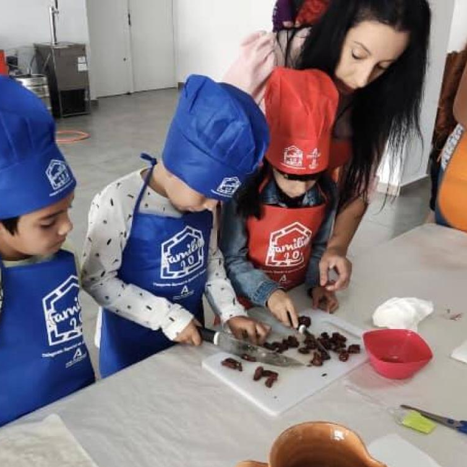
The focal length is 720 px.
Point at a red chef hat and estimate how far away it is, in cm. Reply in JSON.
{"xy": [300, 120], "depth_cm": 151.1}
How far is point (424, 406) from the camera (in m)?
1.274
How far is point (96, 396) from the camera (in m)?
1.275
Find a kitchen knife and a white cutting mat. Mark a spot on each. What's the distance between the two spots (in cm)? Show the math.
Kitchen knife: at (247, 349), depth ≈ 139.3 cm
White cutting mat: at (291, 376), depth ≈ 133.4 cm
Difference across the image ≈ 9.0 cm
Depth difference = 139.3 - 133.4 = 5.9 cm
Straight-line distance = sqrt(difference across the image^2 + depth difference^2) = sqrt(9.0^2 + 5.9^2) = 10.8 cm
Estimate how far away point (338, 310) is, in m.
1.592
